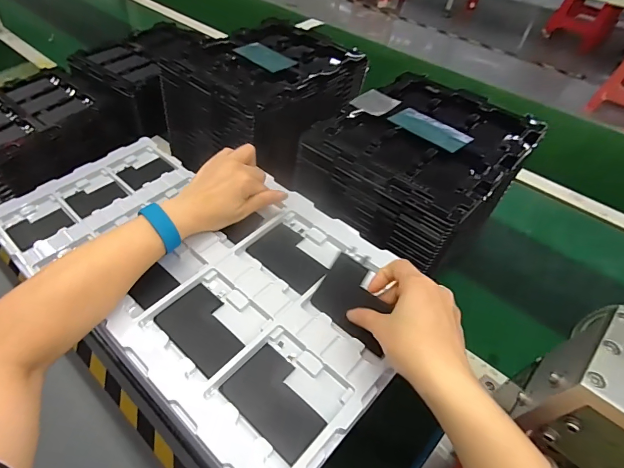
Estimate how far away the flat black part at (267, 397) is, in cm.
33.3
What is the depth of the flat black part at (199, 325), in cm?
37.4
